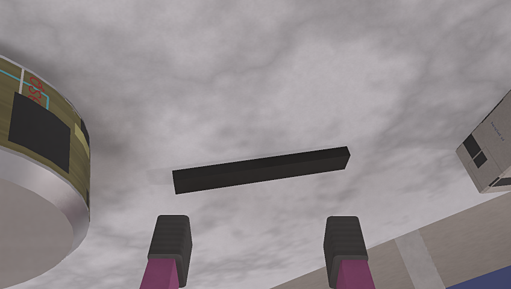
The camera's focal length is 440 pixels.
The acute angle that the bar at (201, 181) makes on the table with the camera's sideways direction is 4°.
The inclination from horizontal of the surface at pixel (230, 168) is 90°.
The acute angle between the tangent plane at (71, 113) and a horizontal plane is 90°.
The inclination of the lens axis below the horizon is 34°.
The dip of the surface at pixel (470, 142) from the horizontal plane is 90°.
